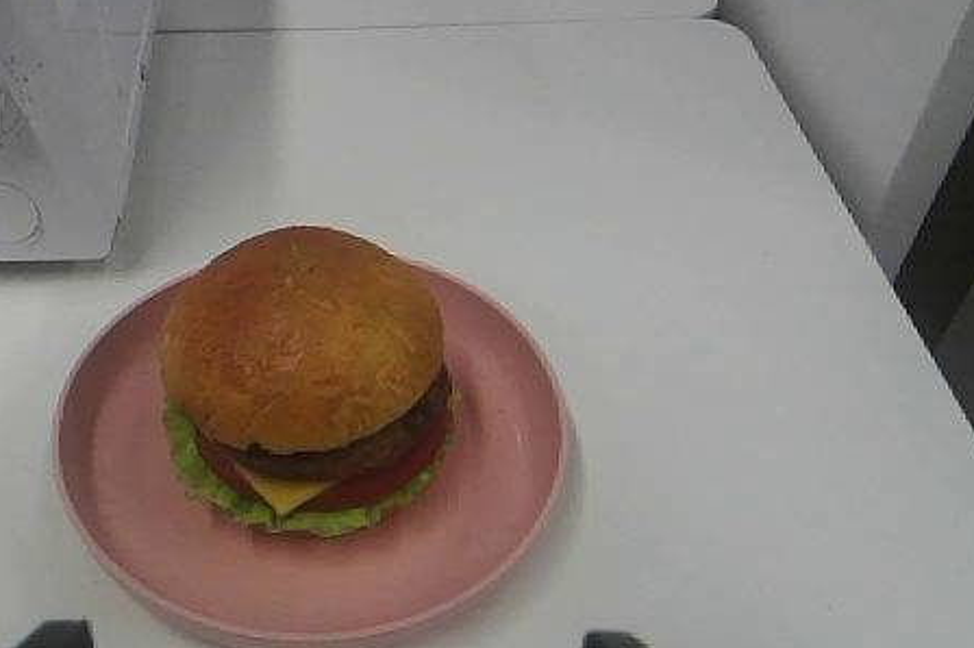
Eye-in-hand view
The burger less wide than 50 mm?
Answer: no
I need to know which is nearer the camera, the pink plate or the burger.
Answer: burger
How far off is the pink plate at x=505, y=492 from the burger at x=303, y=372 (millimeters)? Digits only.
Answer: 113
